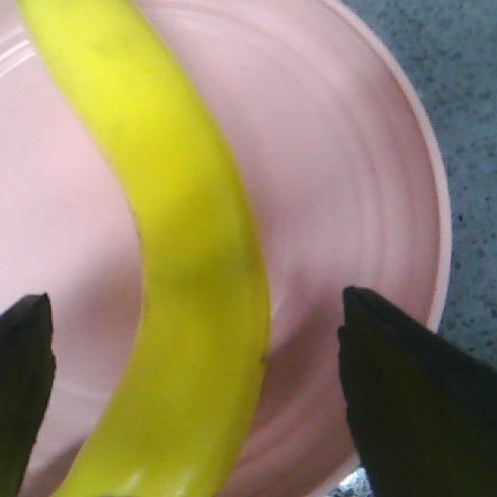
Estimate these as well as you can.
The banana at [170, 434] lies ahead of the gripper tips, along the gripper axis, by 1.1 cm.
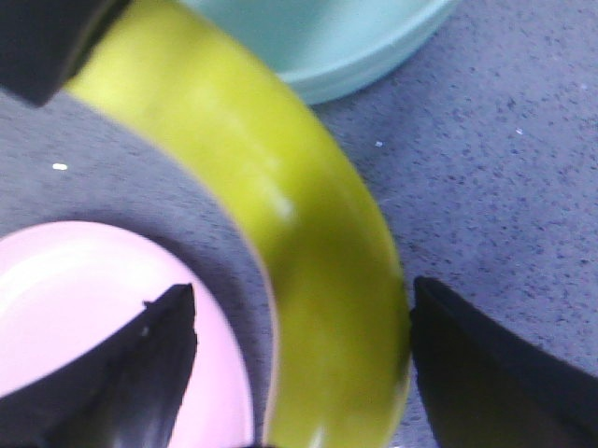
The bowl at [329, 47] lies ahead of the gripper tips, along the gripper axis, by 16.6 cm.
